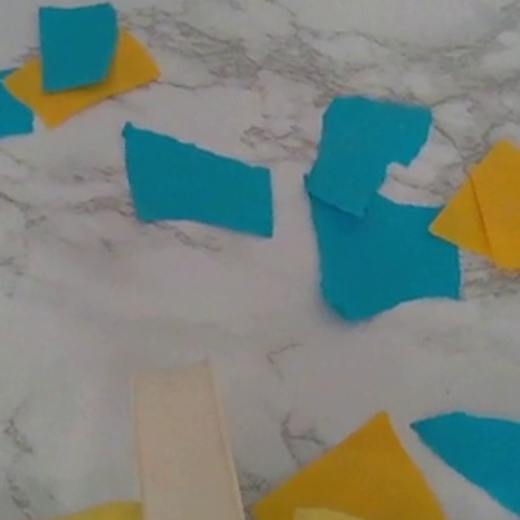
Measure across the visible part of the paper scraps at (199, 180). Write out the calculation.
Actual size ≈ 6.5 cm
Opposite edges: (127, 171), (273, 190)
Size in the image = √((273 − 127)² + (190 − 171)²) = 147 px
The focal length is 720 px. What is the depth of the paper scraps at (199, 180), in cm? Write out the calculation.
Distance from the camera = focal length × actual size / size in the image = 720 × 6.5 / 147 = 31.8 cm
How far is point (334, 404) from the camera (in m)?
0.272
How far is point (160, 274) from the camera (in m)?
0.294
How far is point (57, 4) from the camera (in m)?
0.363
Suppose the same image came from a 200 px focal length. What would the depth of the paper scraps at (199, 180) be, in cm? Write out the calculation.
Distance from the camera = focal length × actual size / size in the image = 200 × 6.5 / 147 = 8.8 cm
